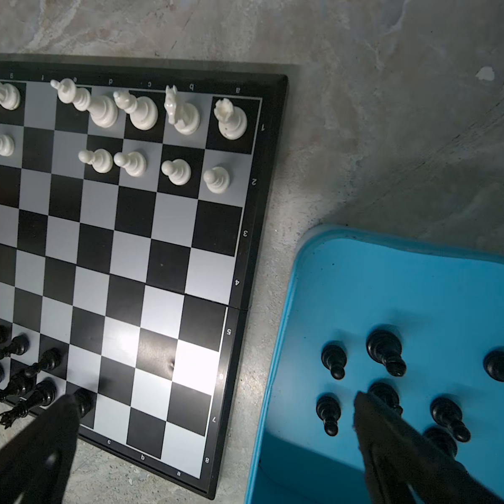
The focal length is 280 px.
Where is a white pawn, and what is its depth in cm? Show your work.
Pixel: (98, 158)
Opposite edges: (85, 150), (111, 167)
Size in the image = √((111 - 85)² + (167 - 150)²) = 31 px
Physical size ≈ 2.1 cm
Depth = focal length · physical size / size in the image = 280 · 2.1 / 31 = 19.0 cm
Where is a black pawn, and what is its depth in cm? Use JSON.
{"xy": [501, 364], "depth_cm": 15.9}
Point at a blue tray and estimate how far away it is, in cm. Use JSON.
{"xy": [464, 303], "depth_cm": 16.8}
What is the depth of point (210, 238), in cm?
19.5
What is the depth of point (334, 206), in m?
0.186
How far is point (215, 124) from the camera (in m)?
0.187
